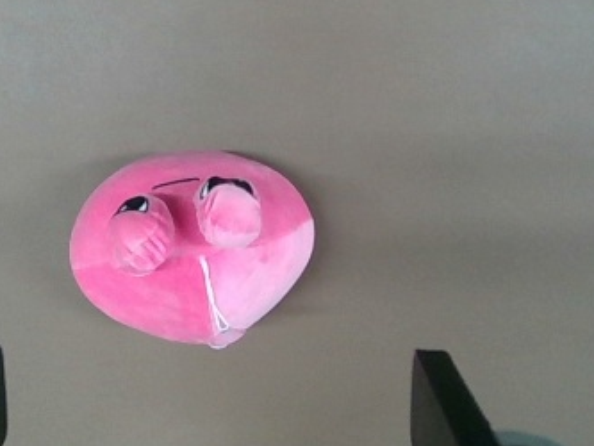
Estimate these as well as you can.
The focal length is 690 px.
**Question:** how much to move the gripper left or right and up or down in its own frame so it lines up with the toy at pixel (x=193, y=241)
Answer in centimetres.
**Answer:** It's 3.0 cm left and 4.2 cm down.

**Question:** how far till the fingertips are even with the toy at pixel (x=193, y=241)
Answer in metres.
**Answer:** About 0.308 m, forward only.

